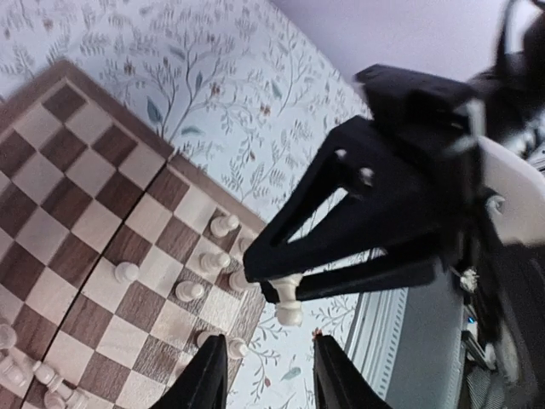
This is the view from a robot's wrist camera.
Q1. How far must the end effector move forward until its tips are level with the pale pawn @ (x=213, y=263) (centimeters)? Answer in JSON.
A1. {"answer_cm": 11.9}

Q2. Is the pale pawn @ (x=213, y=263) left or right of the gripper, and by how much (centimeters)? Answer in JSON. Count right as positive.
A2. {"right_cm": -4.6}

